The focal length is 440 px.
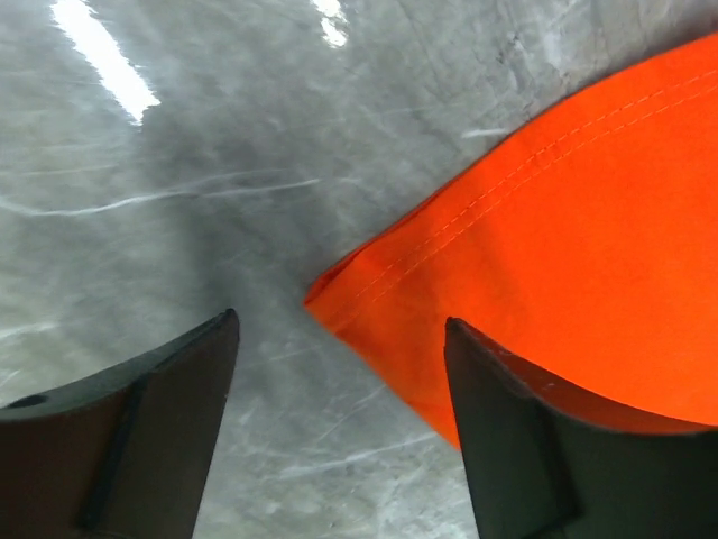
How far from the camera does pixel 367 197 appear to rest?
0.471 ft

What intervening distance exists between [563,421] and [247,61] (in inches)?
4.50

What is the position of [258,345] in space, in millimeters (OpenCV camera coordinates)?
(-36, 27, 162)

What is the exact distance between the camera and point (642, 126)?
0.489ft

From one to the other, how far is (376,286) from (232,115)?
0.074 metres

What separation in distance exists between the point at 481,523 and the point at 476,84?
122 millimetres

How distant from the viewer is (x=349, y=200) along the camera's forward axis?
0.469 ft

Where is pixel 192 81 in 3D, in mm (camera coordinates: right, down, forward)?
(-45, -52, 119)

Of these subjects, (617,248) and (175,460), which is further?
(617,248)

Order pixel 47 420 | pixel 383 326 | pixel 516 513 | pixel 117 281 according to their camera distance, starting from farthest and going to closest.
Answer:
1. pixel 383 326
2. pixel 117 281
3. pixel 516 513
4. pixel 47 420

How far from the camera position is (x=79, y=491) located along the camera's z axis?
0.067 meters

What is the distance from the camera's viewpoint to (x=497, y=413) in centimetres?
9.4

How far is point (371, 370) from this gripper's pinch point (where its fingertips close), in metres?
0.037

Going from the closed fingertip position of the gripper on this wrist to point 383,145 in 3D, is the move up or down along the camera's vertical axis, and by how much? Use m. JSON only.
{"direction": "up", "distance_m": 0.057}

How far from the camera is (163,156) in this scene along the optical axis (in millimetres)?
126

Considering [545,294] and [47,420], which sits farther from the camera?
[545,294]

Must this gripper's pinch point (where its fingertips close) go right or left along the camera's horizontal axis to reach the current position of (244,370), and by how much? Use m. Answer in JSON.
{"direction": "left", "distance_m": 0.037}

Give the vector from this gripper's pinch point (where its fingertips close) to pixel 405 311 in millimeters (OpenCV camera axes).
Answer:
(24, -3, 18)

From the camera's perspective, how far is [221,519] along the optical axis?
20.1 centimetres

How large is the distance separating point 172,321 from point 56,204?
5.0 centimetres

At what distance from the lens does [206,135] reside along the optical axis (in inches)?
4.97

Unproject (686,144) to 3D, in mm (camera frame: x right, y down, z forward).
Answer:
(118, -46, 156)

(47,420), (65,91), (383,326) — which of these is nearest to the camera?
(47,420)

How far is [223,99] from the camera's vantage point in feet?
0.403

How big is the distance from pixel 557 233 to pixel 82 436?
158 millimetres

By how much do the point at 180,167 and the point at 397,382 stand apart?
4.54 inches

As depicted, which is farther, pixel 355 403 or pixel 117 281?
pixel 355 403
